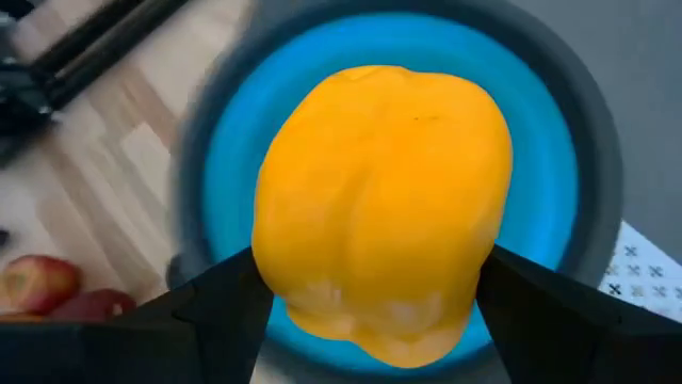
1. you're the gripper. is the yellow fruit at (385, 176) less than 18 mm from your fingertips?
No.
